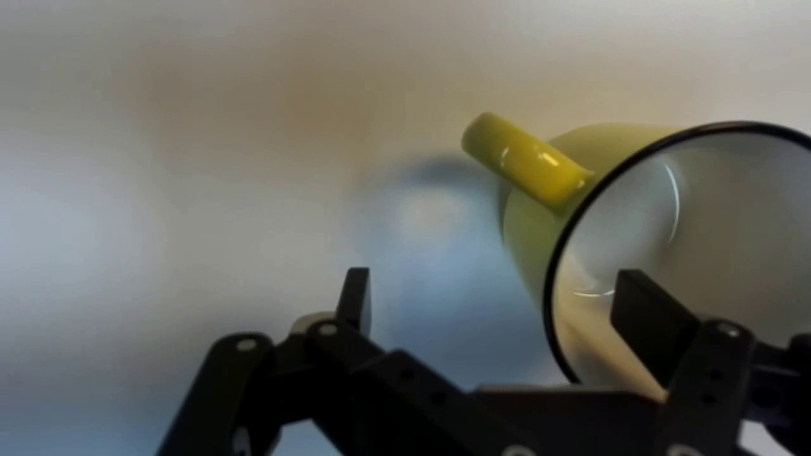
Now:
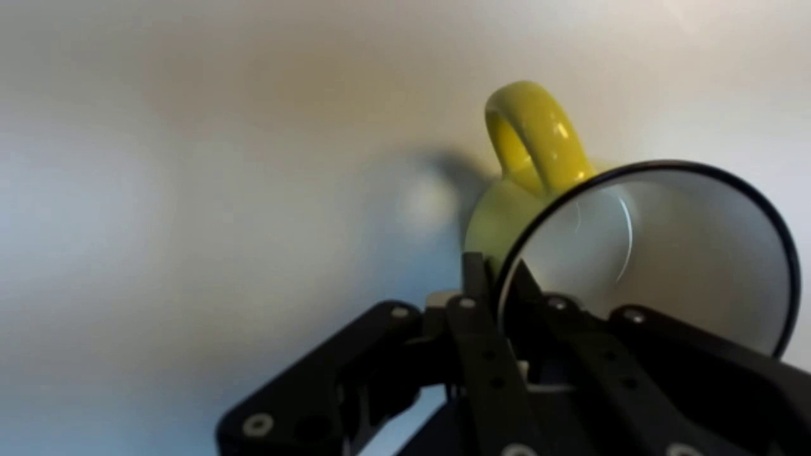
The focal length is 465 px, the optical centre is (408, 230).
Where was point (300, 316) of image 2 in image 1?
[250, 75]
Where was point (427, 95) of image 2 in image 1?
out of view
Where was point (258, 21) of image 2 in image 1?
out of view
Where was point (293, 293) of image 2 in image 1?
[241, 43]
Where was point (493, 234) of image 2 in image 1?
moved
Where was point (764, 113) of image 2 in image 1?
out of view
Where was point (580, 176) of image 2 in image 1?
moved
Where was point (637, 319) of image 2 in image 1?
on the gripper
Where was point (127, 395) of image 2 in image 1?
[50, 173]
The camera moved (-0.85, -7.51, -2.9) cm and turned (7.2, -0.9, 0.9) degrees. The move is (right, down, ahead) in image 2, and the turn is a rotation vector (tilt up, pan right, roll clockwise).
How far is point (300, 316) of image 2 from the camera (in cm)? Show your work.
In image 1: (250, 75)
Lens distortion: small
With the camera's turn undone = (250, 75) rotated by (-7.2, 0.9, -0.9) degrees = (261, 141)
Shift in y = 141 - 316 = -175 px
Pixels from centre = 141 - 230 = -89 px
Depth = (focal length · move down - pixels from centre · move ahead) / shift = (465 · (-7.51) - (-89) · (-2.9)) / (-175) = (-3492.15 - 258.1) / (-175) = -3750.25 / (-175) = 21.4 cm
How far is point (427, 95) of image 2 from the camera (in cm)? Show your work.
In image 1: out of view, so can't triangulate
Depth by eye ≈ 19.4 cm
